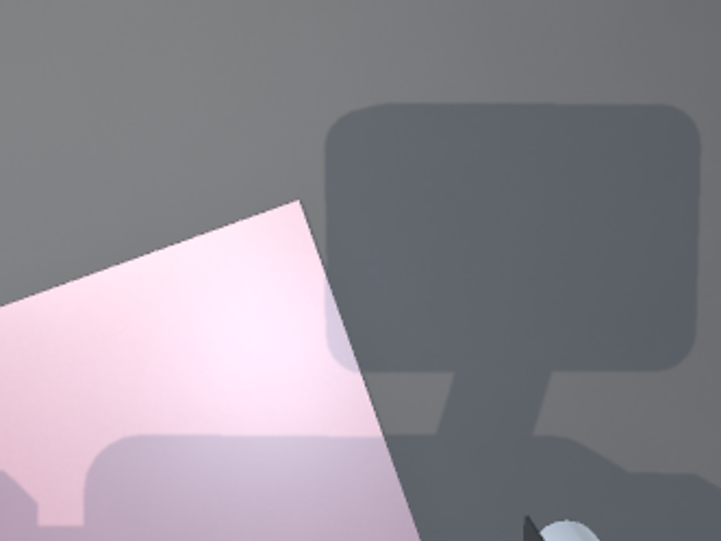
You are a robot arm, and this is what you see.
1. What distance separates the spot at pixel (428, 235) from the camera in inches? No need to be exact.
7 inches
2. Tell me the distance from the camera to the spot at pixel (129, 424). (in inches) No need to be exact.
7 inches
3. How far from the camera would you say the tile at (137, 518) is in inches? No need to be exact.
7 inches
4. Please report the distance between the lens and the spot at pixel (268, 144). (in inches) No need to be exact.
7 inches
5. Depth of the spot at pixel (272, 326) from the viewer in inches? No need to be exact.
7 inches
